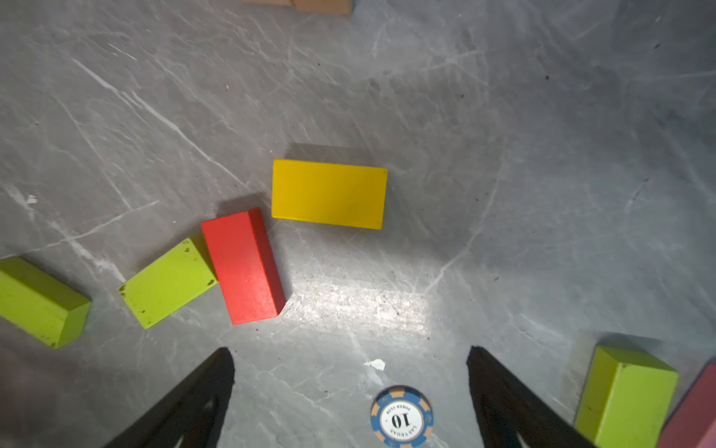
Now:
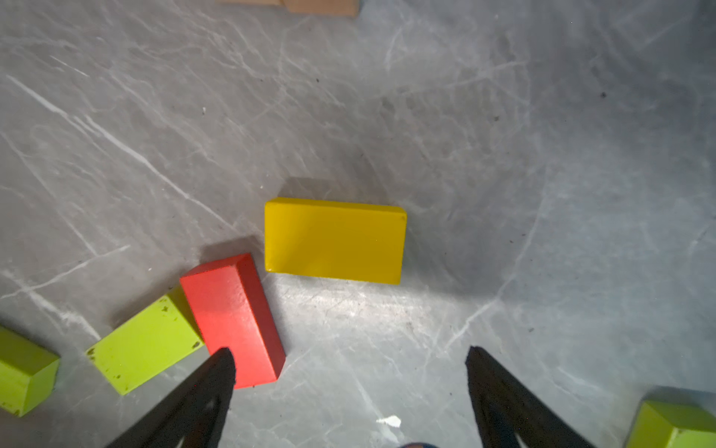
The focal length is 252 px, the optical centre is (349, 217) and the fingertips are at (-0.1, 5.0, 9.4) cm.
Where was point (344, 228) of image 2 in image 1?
[337, 180]
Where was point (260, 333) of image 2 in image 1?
[265, 273]
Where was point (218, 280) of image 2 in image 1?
[233, 226]
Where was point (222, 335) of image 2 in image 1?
[234, 276]
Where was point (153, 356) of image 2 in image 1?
[174, 292]
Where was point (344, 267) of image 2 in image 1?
[336, 214]
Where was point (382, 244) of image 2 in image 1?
[367, 194]
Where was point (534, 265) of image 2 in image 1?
[496, 220]
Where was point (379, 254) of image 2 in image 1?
[365, 204]
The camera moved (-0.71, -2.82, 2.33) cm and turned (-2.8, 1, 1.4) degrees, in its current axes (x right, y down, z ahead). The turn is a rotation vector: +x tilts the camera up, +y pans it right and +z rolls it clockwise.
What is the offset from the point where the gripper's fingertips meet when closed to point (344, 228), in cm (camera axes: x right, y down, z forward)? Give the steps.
In image 1: (337, 180)
Lens distortion: small
With the camera's turn undone = (337, 180) rotated by (2.8, -1, -1.4) degrees = (331, 168)
Disparity in y = 168 - 228 = -60 px
Pixels from centre = 168 - 217 = -49 px
Depth = (focal length * move down - pixels from centre * move ahead) / disparity = (252 * (-2.82) - (-49) * 2.33) / (-60) = (-710.64 - (-114.17)) / (-60) = -596.47 / (-60) = 9.9 cm
Right of the camera = (x - centre x) * depth / focal length = (344 - 349) * 9.9 / 252 = -0.2 cm
Down from the camera = (y - centre y) * depth / focal length = (228 - 217) * 9.9 / 252 = 0.4 cm
Offset = (right, down, depth) - fingertips = (-0.2, 0.4, 9.9) - (-0.1, 5.0, 9.4) = (-0.1, -4.6, 0.5) cm
Between the fingers? no
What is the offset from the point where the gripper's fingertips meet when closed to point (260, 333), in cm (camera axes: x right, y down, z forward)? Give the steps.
In image 1: (265, 273)
Lens distortion: small
With the camera's turn undone = (265, 273) rotated by (2.8, -1, -1.4) degrees = (262, 263)
Disparity in y = 263 - 333 = -70 px
Pixels from centre = 263 - 217 = 46 px
Depth = (focal length * move down - pixels from centre * move ahead) / disparity = (252 * (-2.82) - 46 * 2.33) / (-70) = (-710.64 - 107.18) / (-70) = -817.82 / (-70) = 11.7 cm
Right of the camera ~ -4.1 cm
Down from the camera ~ 5.0 cm
Offset = (right, down, depth) - fingertips = (-4.1, 5.0, 11.7) - (-0.1, 5.0, 9.4) = (-4.0, 0.0, 2.3) cm
Between the fingers? no
